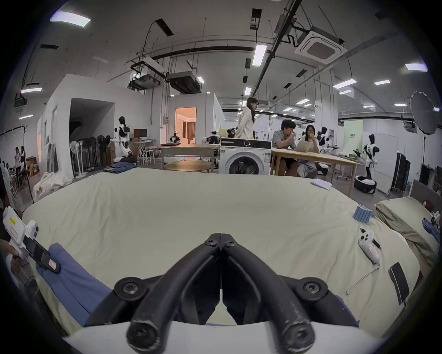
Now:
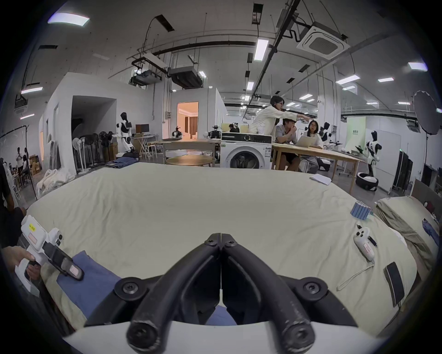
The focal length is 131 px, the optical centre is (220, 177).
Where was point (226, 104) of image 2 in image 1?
[223, 110]
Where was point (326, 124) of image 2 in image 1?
[323, 128]
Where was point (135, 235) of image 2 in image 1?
[136, 246]
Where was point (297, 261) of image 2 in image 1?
[306, 268]
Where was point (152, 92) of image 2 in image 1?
[151, 97]
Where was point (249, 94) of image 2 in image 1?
[246, 99]
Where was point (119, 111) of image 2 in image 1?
[117, 115]
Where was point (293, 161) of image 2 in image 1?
[291, 166]
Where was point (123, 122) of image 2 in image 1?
[122, 126]
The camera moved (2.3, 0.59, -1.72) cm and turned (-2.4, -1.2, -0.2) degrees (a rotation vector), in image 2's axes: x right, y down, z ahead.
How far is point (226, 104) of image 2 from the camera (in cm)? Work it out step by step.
In image 1: (223, 110)
Lens distortion: too large to triangulate
Depth by eye: about 797.2 cm
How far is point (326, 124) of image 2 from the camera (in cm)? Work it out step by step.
In image 1: (323, 128)
Lens distortion: too large to triangulate
Depth by eye: about 302.0 cm
